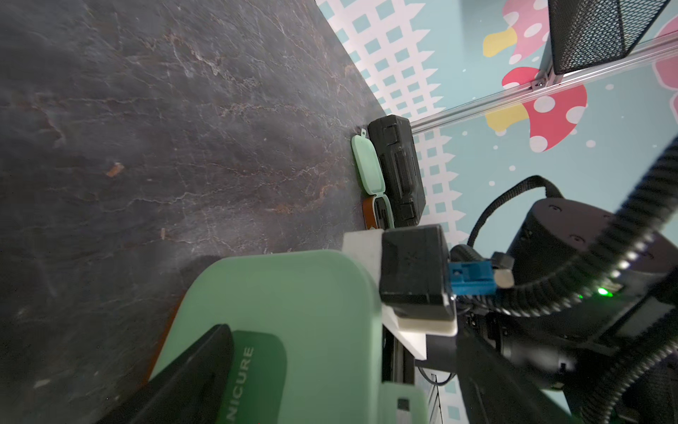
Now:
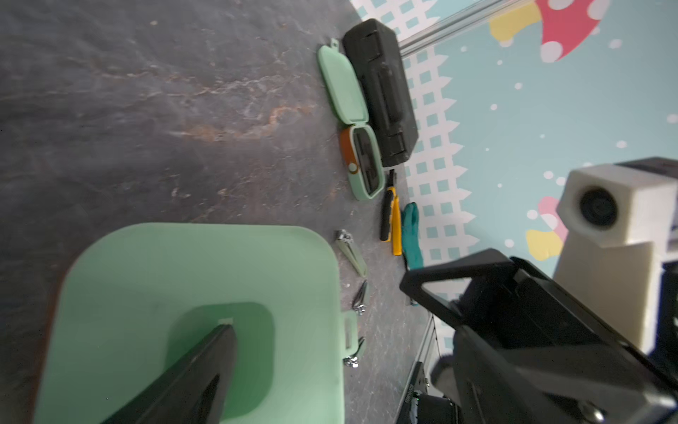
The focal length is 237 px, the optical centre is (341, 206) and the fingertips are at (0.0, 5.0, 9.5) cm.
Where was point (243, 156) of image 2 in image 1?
[302, 223]
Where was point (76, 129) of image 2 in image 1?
[226, 211]
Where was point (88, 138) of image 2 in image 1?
[231, 216]
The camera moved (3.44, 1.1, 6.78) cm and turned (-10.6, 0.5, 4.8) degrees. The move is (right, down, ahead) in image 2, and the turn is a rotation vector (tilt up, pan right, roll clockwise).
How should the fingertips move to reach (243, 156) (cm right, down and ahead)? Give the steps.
Same point in image 1: (302, 223)
Lens distortion: small
Without the rotation = (302, 223) rotated by (10.6, -0.5, -4.8) degrees = (299, 182)
Disparity in x = 299 - 243 = 56 px
Pixels from centre = 299 - 341 = -42 px
Depth = (focal length * move right - pixels from centre * move ahead) / disparity = (237 * 3.44 - (-42) * 6.78) / 56 = (815.28 - (-284.76)) / 56 = 1100.04 / 56 = 19.6 cm
Right of the camera ~ -8.1 cm
Down from the camera ~ -3.9 cm
Offset = (right, down, depth) - fingertips = (-8.1, -3.9, 19.6) - (0.0, 5.0, 9.5) = (-8.1, -8.9, 10.1) cm
Is that point where the fingertips would close? no
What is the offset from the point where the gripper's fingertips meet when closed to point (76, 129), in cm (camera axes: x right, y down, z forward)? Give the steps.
Same point in image 1: (226, 211)
Lens distortion: small
Without the rotation = (226, 211) rotated by (10.6, -0.5, -4.8) degrees = (221, 177)
Disparity in x = 221 - 76 = 145 px
Pixels from centre = 221 - 341 = -120 px
Depth = (focal length * move right - pixels from centre * move ahead) / disparity = (237 * 3.44 - (-120) * 6.78) / 145 = (815.28 - (-813.6)) / 145 = 1628.88 / 145 = 11.2 cm
Right of the camera ~ -12.6 cm
Down from the camera ~ -3.4 cm
Offset = (right, down, depth) - fingertips = (-12.6, -3.4, 11.2) - (0.0, 5.0, 9.5) = (-12.6, -8.4, 1.7) cm
Is that point where the fingertips would close? no
